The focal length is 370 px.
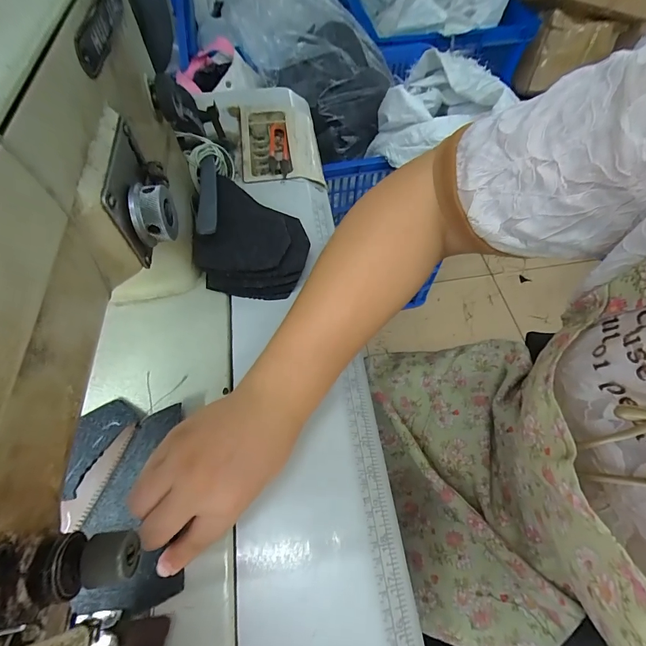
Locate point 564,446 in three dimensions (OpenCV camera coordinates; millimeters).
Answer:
(143, 73, 216)

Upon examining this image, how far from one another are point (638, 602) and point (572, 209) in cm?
20.8

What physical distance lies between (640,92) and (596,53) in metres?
1.398

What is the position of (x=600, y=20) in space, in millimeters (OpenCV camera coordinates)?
(860, -936, 1130)

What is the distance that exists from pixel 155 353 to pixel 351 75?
0.611m

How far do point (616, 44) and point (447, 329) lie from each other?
1.060 metres

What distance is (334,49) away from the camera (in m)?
0.645

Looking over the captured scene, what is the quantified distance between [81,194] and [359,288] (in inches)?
7.12

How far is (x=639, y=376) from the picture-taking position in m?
0.196

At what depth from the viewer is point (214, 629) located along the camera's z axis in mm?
241

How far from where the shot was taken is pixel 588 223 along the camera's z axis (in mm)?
224

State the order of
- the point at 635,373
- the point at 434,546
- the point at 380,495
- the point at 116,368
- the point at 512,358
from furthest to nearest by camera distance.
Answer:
the point at 512,358 > the point at 434,546 > the point at 116,368 > the point at 380,495 > the point at 635,373

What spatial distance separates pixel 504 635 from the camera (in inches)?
14.00

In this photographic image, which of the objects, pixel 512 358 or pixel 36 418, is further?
pixel 512 358

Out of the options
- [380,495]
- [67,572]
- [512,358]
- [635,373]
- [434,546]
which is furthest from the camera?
[512,358]

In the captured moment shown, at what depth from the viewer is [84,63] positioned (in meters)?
0.207

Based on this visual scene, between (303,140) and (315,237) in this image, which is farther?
(303,140)

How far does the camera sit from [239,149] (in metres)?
0.473

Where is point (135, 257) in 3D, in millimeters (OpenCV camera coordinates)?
(-120, -42, 233)

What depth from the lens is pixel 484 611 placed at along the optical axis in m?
0.366

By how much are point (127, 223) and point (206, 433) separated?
5.45 inches

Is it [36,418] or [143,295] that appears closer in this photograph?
[36,418]

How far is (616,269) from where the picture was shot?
0.223 m
